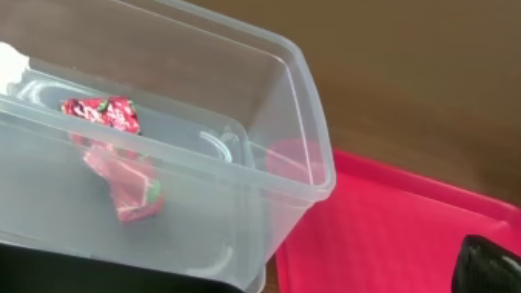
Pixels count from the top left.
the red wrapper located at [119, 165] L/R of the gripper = left
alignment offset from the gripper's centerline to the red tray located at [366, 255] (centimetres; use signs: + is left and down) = (-11.3, 20.6)
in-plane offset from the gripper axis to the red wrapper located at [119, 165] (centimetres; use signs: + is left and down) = (4.5, 6.7)
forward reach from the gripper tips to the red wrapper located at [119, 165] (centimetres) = 12.6
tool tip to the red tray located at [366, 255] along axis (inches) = 8.2
